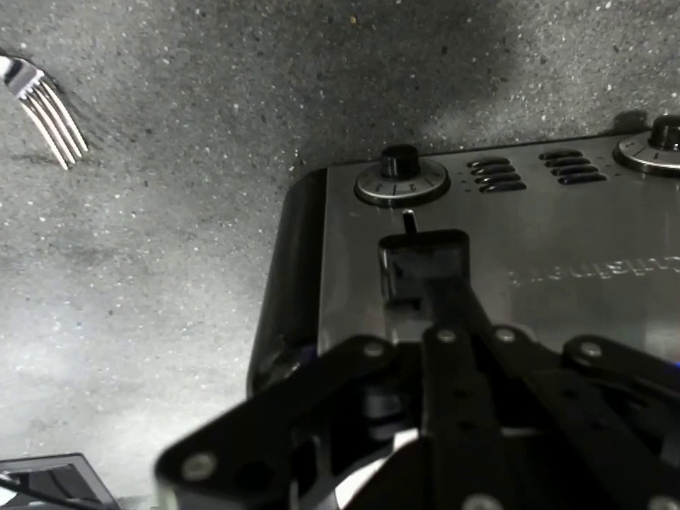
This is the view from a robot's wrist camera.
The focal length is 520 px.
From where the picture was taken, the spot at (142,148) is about 310mm away.
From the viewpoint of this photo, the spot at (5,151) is 313mm away.
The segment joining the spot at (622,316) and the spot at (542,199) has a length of 83mm.
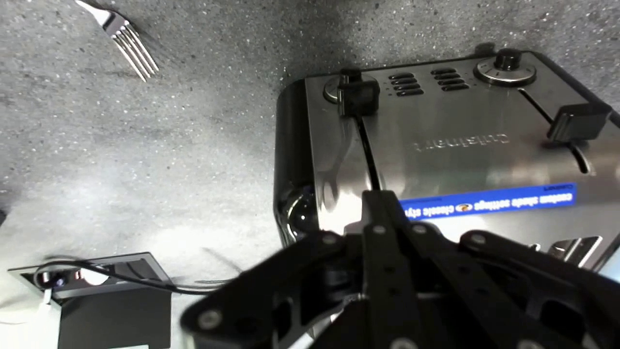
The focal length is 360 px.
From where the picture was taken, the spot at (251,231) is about 518mm away.
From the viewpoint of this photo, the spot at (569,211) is 249mm away.
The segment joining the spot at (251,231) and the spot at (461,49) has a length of 356mm.
